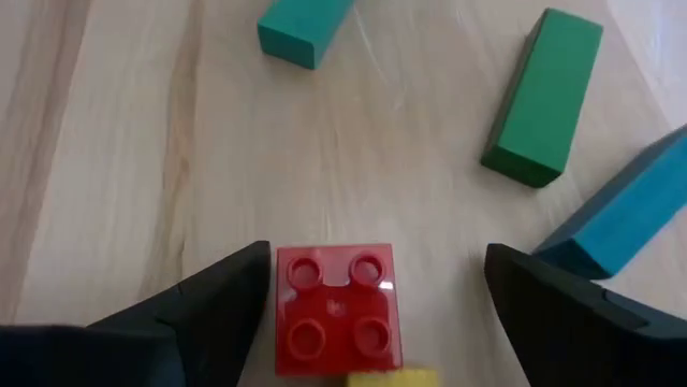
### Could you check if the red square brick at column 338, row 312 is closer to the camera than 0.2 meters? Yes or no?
yes

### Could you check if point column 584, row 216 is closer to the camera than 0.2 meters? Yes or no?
yes

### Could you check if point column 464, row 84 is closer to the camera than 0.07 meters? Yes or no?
no

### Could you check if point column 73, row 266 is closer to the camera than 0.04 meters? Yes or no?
no

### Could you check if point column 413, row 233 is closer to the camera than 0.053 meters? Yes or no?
no

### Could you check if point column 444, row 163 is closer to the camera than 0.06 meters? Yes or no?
no

